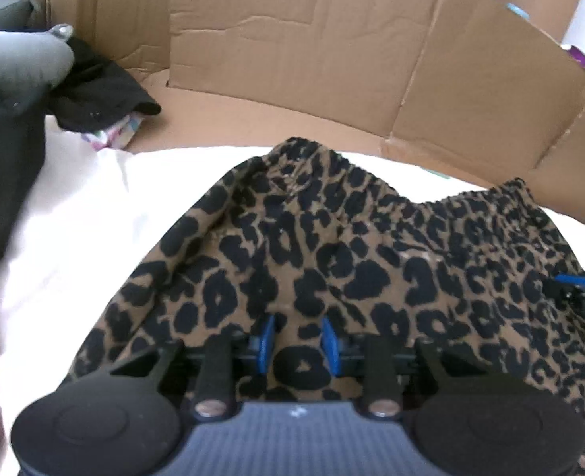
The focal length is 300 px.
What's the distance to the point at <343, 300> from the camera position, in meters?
0.151 metres or so.
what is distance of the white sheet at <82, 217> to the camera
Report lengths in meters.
I'd estimate 0.152 metres.
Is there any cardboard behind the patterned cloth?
Yes, brown cardboard stands behind it.
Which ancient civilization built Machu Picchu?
The Inca
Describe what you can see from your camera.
A piece of brown and black leopard-print fabric is spread in loose folds over a white surface, with brown cardboard standing behind it. Black gripper parts with blue tips reach in from the bottom edge, and some dark items sit at the left.
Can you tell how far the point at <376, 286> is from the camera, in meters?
Depth: 0.156 metres.
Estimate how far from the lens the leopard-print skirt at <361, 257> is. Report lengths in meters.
About 0.166 metres.
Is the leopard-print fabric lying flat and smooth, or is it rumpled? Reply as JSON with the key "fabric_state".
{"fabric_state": "rumpled"}
